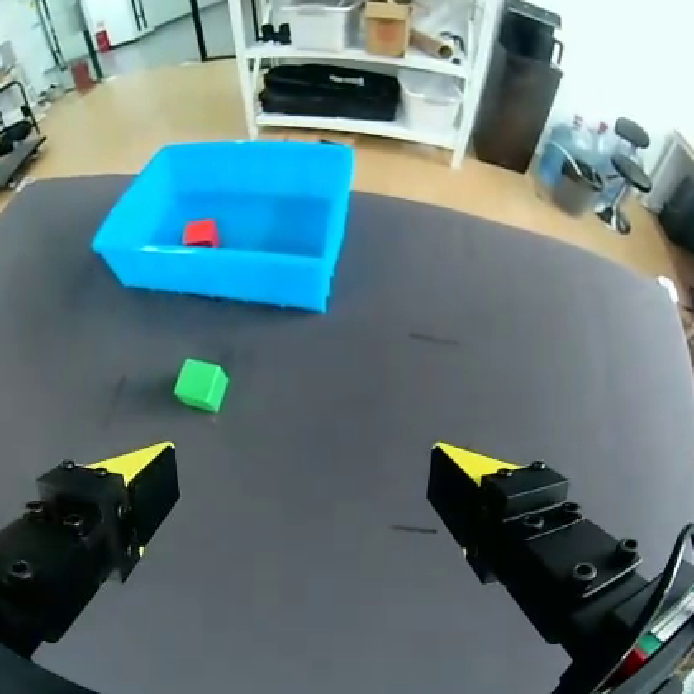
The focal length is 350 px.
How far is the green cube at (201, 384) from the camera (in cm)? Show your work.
Real size ≈ 3.7 cm
Endpoints: (179, 377), (225, 392)
Size in pixels = √((225 − 179)² + (392 − 377)²) = 48 px
Distance = focal length × real size ÷ size in pixels = 350 × 3.7 ÷ 48 = 27.0 cm
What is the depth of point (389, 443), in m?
0.255
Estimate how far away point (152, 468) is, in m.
0.085
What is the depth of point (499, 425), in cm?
25.7
